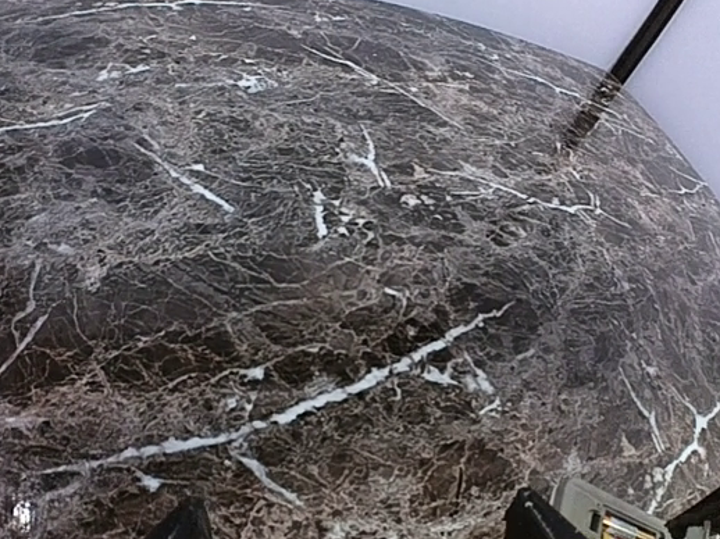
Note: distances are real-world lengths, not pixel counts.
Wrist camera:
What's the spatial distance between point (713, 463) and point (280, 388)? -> ~33.2 centimeters.
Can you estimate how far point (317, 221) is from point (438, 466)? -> ~15.7 centimeters.
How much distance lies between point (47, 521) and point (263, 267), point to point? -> ~16.7 centimeters.
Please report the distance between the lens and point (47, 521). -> ~14.3 centimeters.
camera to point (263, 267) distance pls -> ~25.4 centimeters.
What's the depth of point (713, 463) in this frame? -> ~27.8 centimeters.
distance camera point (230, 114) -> ~32.1 centimeters.
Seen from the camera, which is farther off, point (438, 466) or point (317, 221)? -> Point (317, 221).
